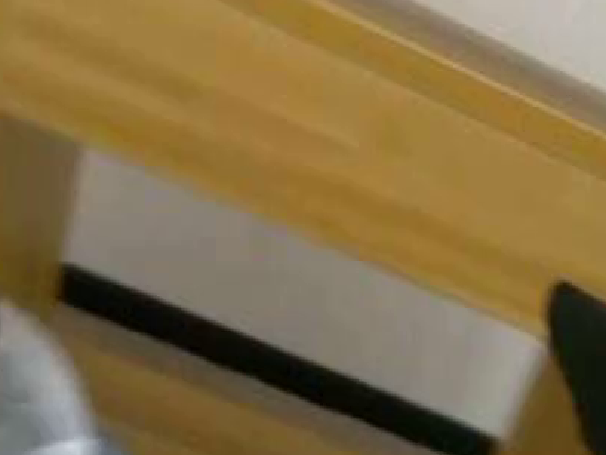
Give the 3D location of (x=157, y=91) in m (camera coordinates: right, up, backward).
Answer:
(-0.069, 0.048, -0.342)

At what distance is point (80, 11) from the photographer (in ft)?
1.085

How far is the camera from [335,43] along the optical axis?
0.348 m

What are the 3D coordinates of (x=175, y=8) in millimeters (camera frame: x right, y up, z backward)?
(-59, 75, -336)

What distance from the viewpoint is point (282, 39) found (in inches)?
13.56

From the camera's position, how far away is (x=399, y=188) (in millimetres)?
368

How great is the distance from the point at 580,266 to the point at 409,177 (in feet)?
0.330

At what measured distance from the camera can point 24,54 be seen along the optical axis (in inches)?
13.04

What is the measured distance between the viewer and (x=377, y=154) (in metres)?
0.363

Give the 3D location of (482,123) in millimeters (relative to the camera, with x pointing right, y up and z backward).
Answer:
(85, 37, -367)

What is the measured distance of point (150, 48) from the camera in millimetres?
338

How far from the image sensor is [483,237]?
0.382 metres

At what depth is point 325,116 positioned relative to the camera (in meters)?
0.355
